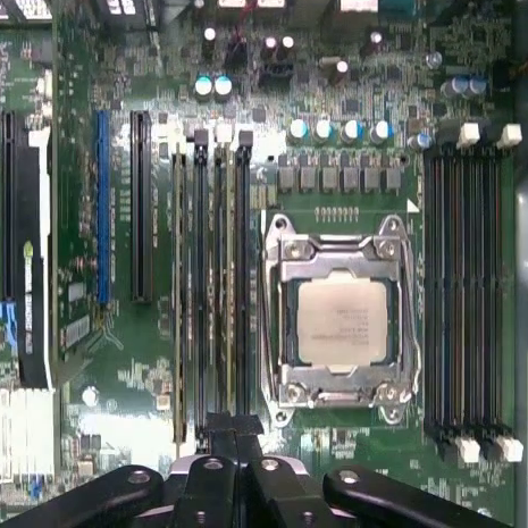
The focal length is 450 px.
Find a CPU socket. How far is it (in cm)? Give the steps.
Position in the image: (337, 298)
Edge pixels: (340, 236), (340, 405)
Apparent size = 405 - 236 = 169 px
Real size ≈ 8.2 cm
Depth = focal length × real size / apparent size = 450 × 8.2 / 169 = 21.8 cm
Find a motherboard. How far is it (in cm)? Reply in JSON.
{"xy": [240, 209], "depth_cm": 21.7}
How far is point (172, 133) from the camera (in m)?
0.218
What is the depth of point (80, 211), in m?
0.175
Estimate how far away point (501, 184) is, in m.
0.222
